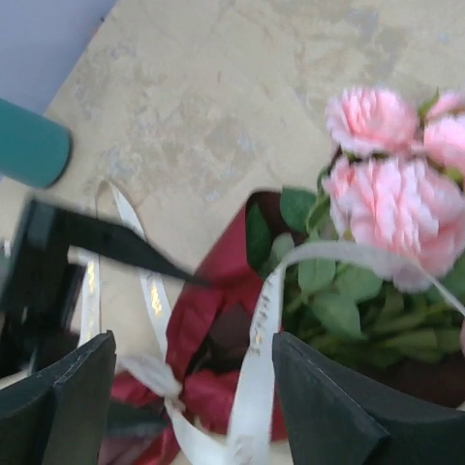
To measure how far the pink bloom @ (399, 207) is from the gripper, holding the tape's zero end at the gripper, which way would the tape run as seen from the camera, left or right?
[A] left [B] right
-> B
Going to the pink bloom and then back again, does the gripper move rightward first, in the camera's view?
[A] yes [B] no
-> A
